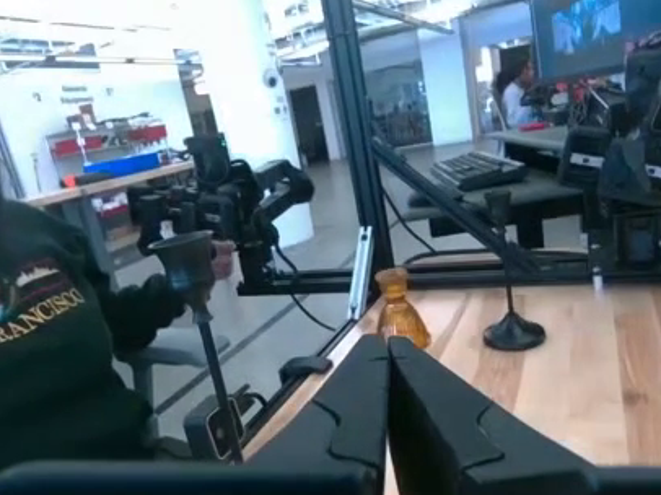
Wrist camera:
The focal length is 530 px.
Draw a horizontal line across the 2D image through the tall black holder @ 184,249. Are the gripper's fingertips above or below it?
below
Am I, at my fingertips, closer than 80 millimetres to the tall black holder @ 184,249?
no
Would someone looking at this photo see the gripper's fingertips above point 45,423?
yes
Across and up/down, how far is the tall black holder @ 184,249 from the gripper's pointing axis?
83 millimetres left and 26 millimetres down
